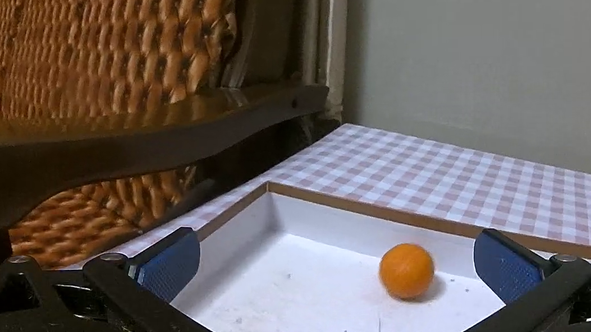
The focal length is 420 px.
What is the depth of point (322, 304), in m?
0.267
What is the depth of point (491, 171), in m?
0.509
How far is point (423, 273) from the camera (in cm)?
26.8
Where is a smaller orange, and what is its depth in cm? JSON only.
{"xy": [405, 268], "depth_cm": 26.8}
